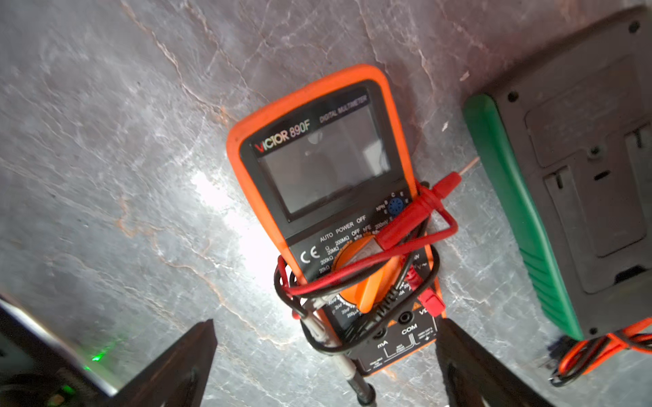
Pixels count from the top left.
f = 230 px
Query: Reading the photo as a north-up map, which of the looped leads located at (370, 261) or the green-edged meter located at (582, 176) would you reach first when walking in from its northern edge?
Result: the green-edged meter
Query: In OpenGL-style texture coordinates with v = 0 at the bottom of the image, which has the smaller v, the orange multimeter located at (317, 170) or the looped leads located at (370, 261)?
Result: the looped leads
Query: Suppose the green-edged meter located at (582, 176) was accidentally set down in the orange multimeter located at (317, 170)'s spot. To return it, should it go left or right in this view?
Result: right
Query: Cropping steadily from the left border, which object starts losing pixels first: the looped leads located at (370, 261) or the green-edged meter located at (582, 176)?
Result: the looped leads
